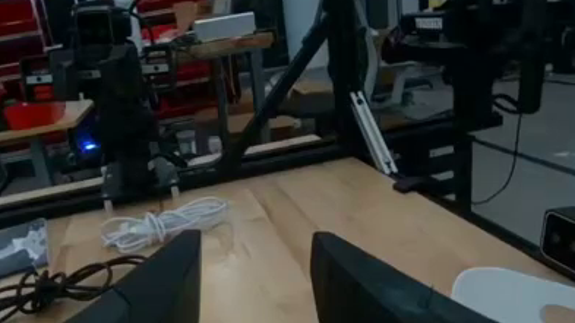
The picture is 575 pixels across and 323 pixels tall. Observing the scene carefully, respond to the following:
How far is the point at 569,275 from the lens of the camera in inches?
18.51

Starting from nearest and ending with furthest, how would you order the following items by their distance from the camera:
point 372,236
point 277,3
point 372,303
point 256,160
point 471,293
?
point 372,303, point 471,293, point 372,236, point 256,160, point 277,3

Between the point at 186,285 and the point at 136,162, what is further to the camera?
the point at 136,162

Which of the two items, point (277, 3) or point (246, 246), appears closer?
point (246, 246)

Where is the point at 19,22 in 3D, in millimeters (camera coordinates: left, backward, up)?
(2519, -4179, 1317)

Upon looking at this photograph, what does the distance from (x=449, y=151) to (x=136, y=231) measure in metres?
0.590

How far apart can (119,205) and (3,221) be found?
7.70 inches

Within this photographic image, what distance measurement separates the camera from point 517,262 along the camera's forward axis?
1.654ft

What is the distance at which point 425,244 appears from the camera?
0.552m

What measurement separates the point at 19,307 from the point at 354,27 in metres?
0.672

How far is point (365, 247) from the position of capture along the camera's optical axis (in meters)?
0.571

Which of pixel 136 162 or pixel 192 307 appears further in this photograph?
pixel 136 162

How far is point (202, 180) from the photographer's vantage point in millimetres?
822

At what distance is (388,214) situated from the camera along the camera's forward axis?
0.645 metres

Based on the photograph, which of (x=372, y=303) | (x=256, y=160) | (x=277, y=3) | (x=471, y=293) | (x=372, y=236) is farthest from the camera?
(x=277, y=3)

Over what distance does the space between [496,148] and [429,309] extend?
3680 mm

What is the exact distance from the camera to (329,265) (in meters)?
0.094

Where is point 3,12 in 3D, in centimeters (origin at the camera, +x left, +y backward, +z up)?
(268.5, -418.2, 142.3)

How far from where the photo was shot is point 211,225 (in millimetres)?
654

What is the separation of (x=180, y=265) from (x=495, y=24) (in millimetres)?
781

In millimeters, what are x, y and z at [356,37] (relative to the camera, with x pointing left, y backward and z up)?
(-115, -852, 216)

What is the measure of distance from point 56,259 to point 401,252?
43.6cm

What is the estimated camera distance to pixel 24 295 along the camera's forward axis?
464 millimetres
